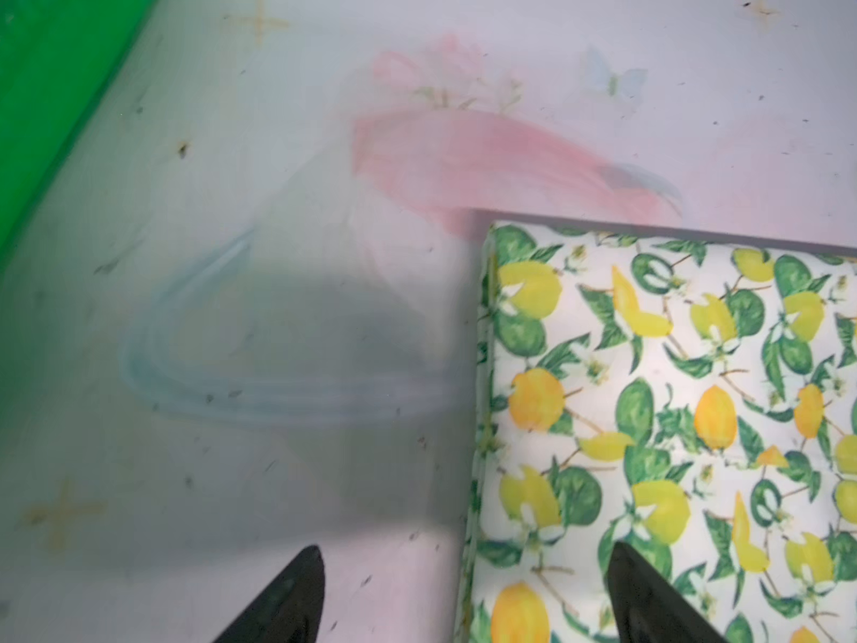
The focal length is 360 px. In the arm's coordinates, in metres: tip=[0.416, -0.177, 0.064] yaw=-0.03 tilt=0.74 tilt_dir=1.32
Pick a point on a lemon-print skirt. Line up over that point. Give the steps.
Lemon-print skirt: pixel (741, 417)
Spot straight below the gripper: (433, 521)
Offset right in the image ≈ 0.129 m
Offset up in the image ≈ 0.038 m
Image right, in the arm's axes = (cos(yaw), sin(yaw)) = (cos(-0.03), sin(-0.03)) = (1.000, -0.030)
Image up, in the arm's axes = (-sin(yaw), cos(yaw)) = (0.030, 1.000)
Move = offset right * image right + offset up * image up = 0.129 * (1.000, -0.030) + 0.038 * (0.030, 1.000) = (0.130, 0.034) m
Target = tip + move = (0.416, -0.177) + (0.130, 0.034) = (0.546, -0.143) m
Distance to move = sqrt(0.130^2 + 0.034^2) = 0.134 m
Lined up before moving (within 0.02 m)? 0.134 >= 0.02, so no
